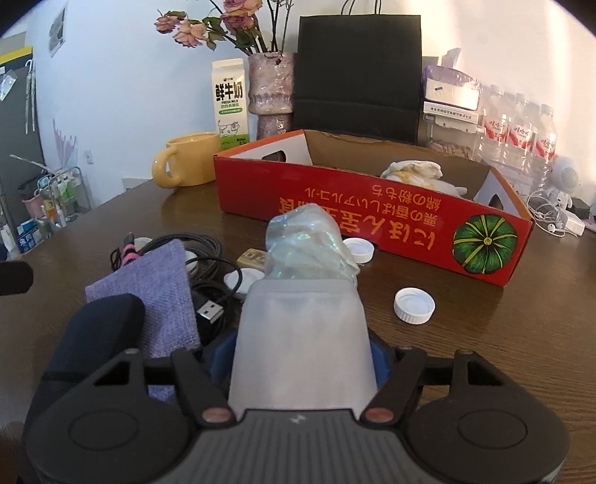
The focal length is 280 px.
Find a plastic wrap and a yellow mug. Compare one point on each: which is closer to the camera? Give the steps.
Plastic wrap: pixel (303, 239), depth ≈ 16.9 cm
Yellow mug: pixel (189, 155), depth ≈ 38.8 cm
Depths: 16.9 < 38.8
Closer to the camera: plastic wrap
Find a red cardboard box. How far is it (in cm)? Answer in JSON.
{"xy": [270, 177], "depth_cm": 26.4}
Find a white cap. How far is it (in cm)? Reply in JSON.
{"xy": [412, 305], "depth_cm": 18.3}
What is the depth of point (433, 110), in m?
0.370
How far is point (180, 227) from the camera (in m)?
0.302
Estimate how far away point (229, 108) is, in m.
0.518
